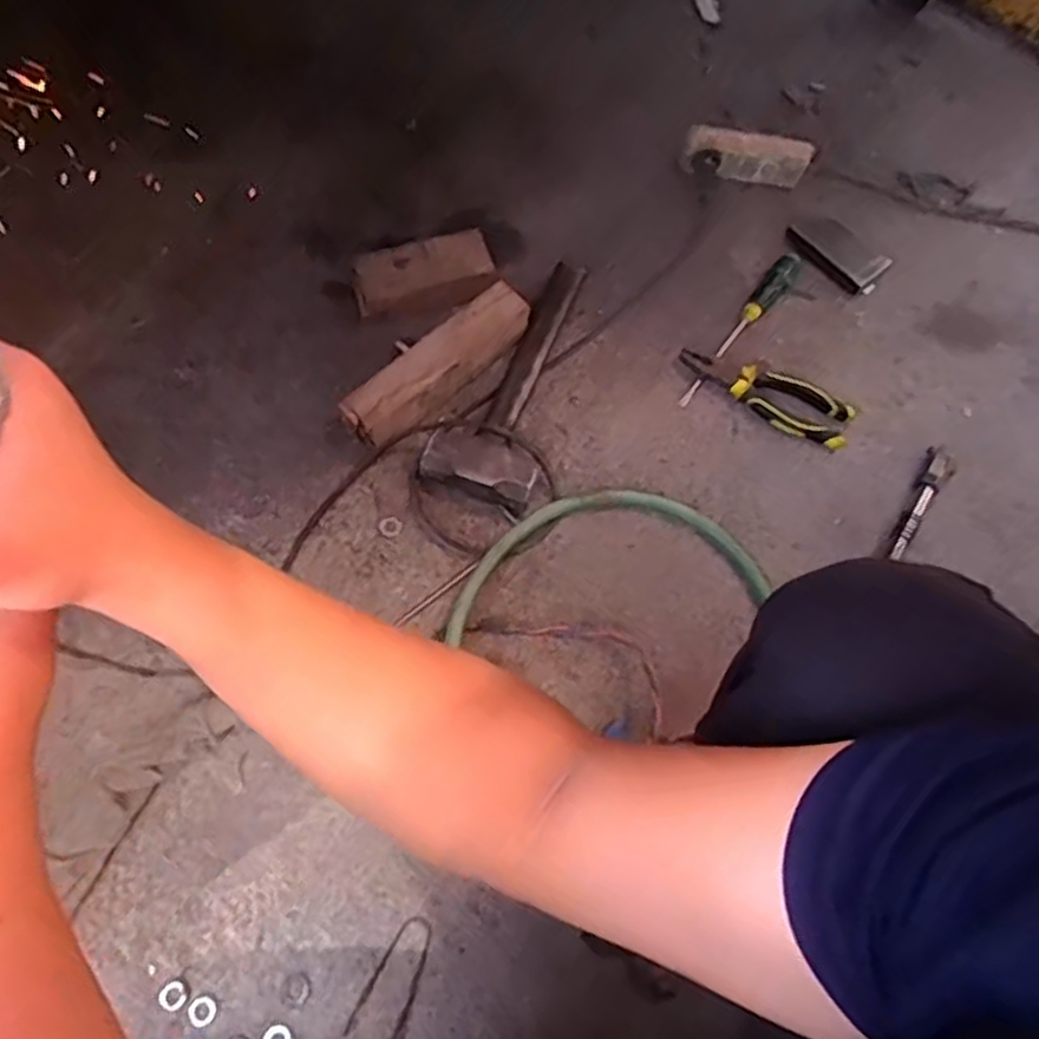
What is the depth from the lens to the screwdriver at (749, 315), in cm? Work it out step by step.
Opposite edges: (798, 254), (683, 407)
Actual span parallel to the image plane ~ 22.3 cm
Span in pixels = sqrt((798 - 683)**2 + (407 - 254)**2) = 191 px
Focal length ~ 790 px
Depth = focal length * actual span / span in pixels = 790 * 22.3 / 191 = 92.2 cm
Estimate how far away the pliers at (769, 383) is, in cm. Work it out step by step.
Opposite edges: (678, 357), (848, 425)
Actual span parallel to the image plane ~ 20.4 cm
Span in pixels = sqrt((848 - 678)**2 + (425 - 357)**2) = 183 px
Depth = focal length * actual span / span in pixels = 790 * 20.4 / 183 = 88.1 cm
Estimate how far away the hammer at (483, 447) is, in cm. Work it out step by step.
Opposite edges: (563, 263), (472, 496)
Actual span parallel to the image plane ~ 27.6 cm
Span in pixels = sqrt((563 - 472)**2 + (496 - 263)**2) = 250 px
Depth = focal length * actual span / span in pixels = 790 * 27.6 / 250 = 87.2 cm
